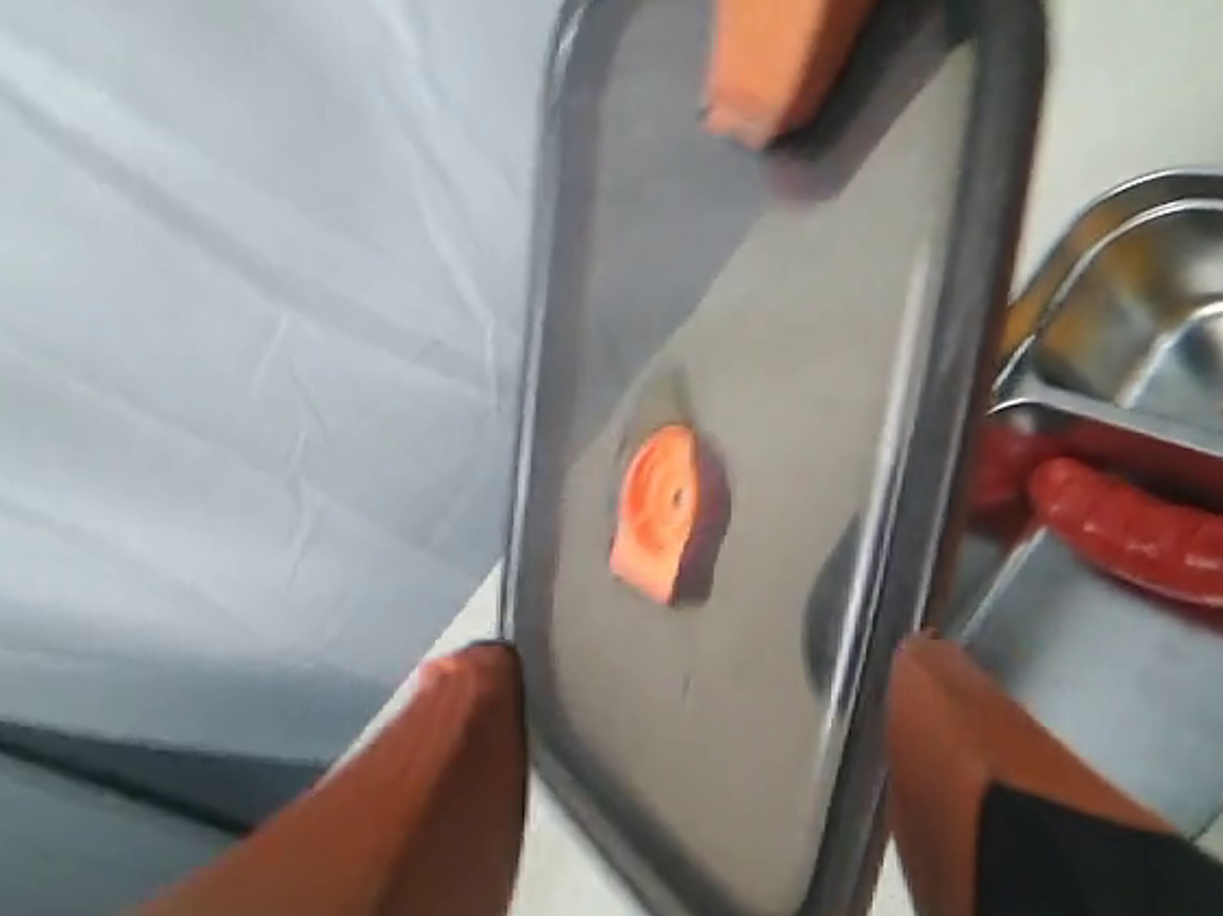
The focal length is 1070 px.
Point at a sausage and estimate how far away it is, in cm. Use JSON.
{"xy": [1182, 553], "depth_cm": 31.8}
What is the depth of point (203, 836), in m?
0.955
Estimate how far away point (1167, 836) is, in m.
0.077
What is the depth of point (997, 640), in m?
0.371
